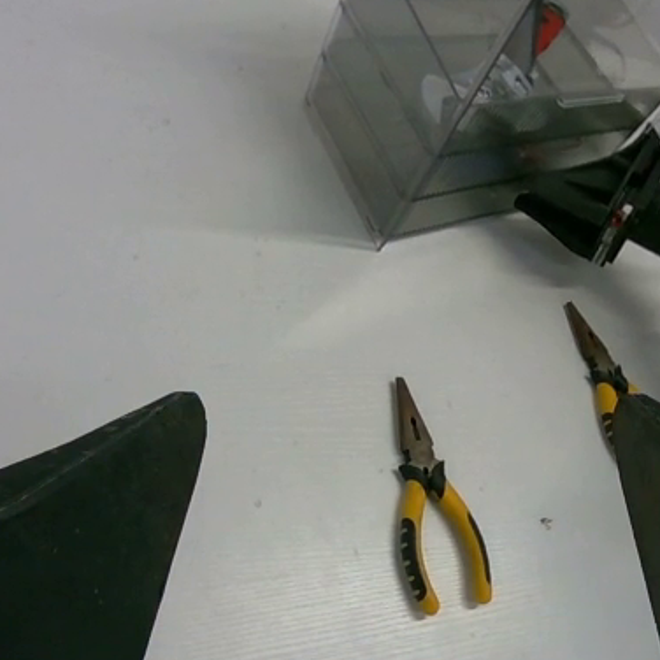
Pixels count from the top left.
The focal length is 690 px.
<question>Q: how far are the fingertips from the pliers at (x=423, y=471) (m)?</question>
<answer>0.318</answer>
